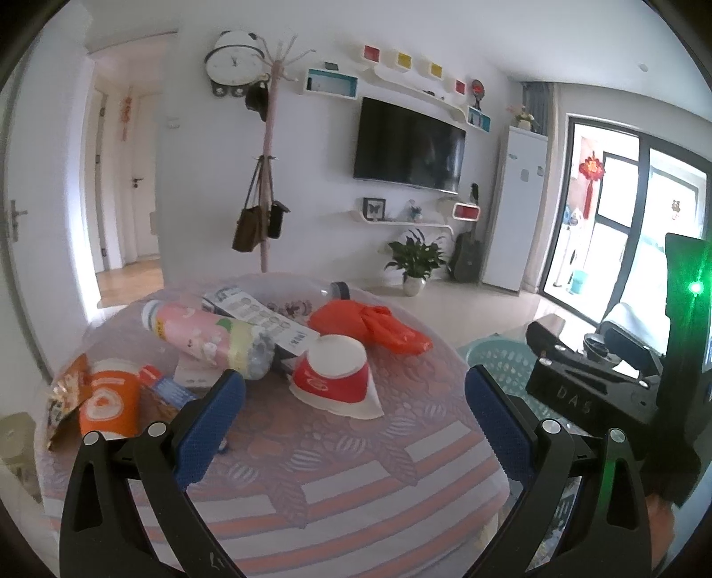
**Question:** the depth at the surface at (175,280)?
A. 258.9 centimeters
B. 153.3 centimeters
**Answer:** B

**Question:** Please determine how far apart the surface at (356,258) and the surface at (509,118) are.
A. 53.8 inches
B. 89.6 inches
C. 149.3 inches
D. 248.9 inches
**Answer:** B

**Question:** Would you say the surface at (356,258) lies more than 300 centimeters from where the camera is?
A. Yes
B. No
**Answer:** B

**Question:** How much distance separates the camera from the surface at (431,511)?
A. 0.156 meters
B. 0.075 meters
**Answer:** A

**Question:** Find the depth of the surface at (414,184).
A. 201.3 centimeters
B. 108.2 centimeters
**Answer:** A

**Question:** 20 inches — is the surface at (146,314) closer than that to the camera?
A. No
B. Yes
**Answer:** B

